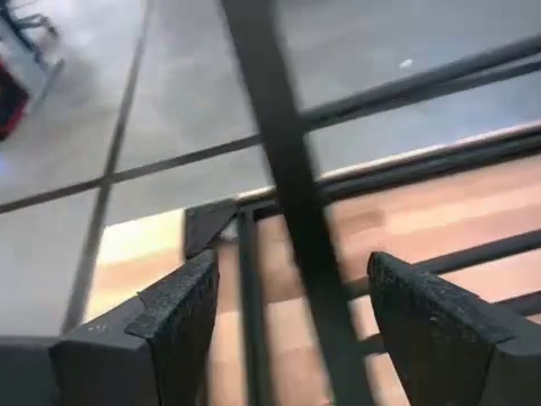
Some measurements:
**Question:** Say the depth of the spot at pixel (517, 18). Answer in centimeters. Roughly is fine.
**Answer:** 182

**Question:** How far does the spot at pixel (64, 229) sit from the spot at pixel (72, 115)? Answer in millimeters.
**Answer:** 991

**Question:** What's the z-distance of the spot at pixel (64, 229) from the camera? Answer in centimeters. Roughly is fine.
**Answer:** 162

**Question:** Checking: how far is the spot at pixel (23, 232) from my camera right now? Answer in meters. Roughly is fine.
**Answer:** 1.68

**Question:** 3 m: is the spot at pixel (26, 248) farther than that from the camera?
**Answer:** No

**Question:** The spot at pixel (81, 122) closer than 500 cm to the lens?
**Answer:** Yes

